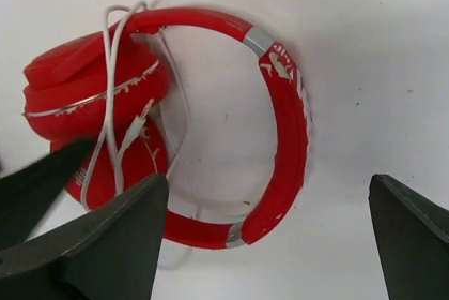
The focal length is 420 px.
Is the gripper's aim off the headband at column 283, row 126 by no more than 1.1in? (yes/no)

no

